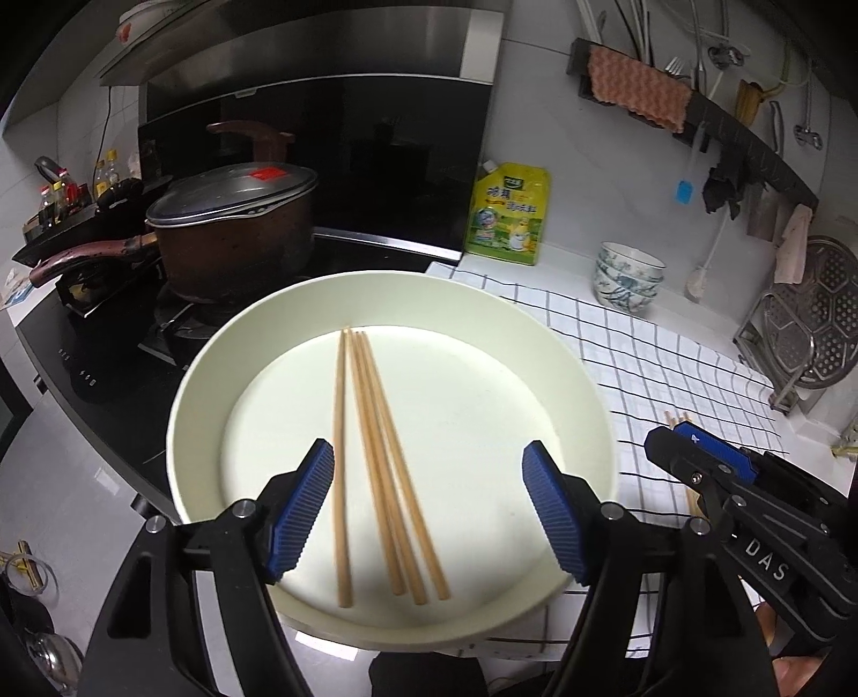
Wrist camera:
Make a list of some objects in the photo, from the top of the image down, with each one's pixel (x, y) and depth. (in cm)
- yellow seasoning pouch: [509, 205]; 50.4 cm
- brown cooking pot: [230, 232]; 22.6 cm
- patterned ceramic bowl: [633, 262]; 39.6 cm
- patterned ceramic bowl: [649, 288]; 40.9 cm
- patterned ceramic bowl: [608, 291]; 45.1 cm
- checkered white cloth: [645, 372]; 36.9 cm
- wooden chopstick: [365, 409]; 24.1 cm
- wooden chopstick: [437, 575]; 16.0 cm
- wooden chopstick: [344, 579]; 15.1 cm
- wooden chopstick: [416, 585]; 15.3 cm

